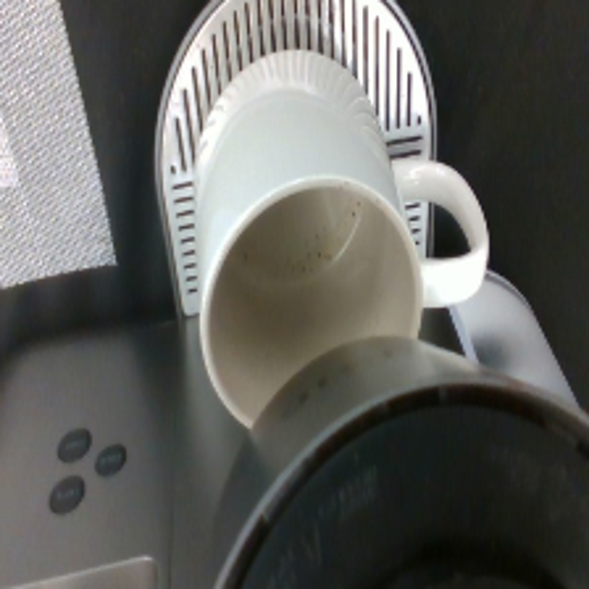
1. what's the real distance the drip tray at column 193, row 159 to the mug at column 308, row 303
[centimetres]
8.0 centimetres
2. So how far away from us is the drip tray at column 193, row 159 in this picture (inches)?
13.2 inches
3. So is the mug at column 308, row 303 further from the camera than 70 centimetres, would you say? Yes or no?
no
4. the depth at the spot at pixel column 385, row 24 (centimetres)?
32.1 centimetres
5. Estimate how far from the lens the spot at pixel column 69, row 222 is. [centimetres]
36.4 centimetres
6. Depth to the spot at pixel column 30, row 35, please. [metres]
0.325 metres
